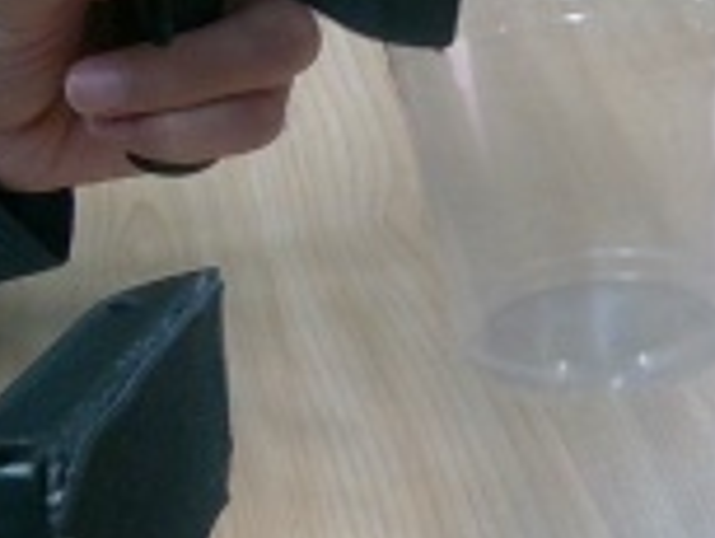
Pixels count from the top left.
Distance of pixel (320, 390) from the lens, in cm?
35.1cm.
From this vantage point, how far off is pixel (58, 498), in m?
0.070m.
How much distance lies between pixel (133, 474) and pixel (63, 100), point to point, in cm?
19.1cm.
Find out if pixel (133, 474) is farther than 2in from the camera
Yes.
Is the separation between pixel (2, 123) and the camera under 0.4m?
Yes.
